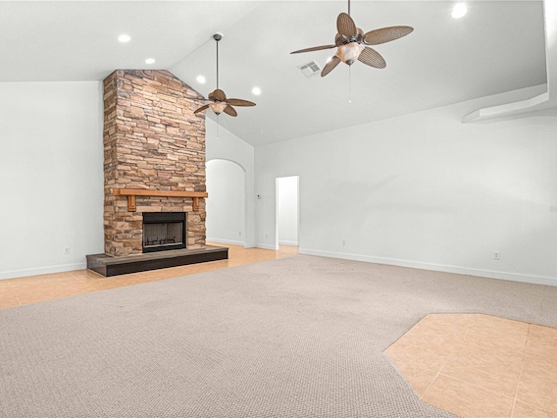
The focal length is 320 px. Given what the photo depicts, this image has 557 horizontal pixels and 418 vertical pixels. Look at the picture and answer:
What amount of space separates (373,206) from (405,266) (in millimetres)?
1360

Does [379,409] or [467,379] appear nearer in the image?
[379,409]

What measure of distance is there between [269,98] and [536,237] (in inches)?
209

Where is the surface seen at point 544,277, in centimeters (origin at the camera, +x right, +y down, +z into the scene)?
(401, 103, 493)

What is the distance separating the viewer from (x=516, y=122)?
203 inches

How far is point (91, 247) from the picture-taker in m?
6.09

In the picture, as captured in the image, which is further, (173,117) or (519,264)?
(173,117)

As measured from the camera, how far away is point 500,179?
530cm

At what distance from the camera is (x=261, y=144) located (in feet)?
29.6

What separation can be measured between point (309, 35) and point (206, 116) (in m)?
4.06

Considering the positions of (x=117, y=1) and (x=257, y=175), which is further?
(x=257, y=175)

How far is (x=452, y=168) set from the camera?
19.0ft

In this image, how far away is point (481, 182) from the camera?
5.48 m

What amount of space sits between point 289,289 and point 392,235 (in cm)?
299

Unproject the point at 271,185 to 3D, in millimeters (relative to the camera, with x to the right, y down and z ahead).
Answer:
(-213, -640, 8865)

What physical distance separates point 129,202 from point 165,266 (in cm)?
138

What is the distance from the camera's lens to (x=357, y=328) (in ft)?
10.1

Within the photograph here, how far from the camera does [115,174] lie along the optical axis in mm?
5869

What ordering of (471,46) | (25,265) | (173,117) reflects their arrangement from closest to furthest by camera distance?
(471,46)
(25,265)
(173,117)

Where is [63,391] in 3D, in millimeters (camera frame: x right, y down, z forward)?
(-1341, 1132, 1957)

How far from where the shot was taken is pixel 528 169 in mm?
5061

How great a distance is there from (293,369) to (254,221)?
7118 millimetres

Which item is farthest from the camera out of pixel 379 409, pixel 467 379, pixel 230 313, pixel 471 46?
pixel 471 46
